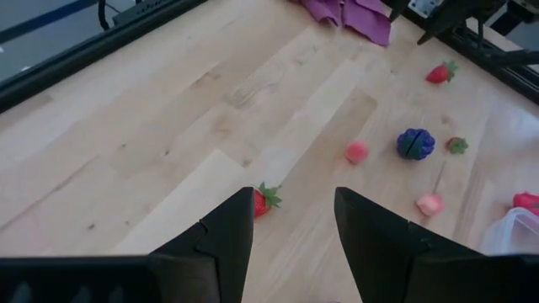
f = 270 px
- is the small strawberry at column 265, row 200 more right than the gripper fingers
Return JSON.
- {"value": false}
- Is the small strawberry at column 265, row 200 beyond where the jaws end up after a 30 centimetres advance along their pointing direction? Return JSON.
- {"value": false}
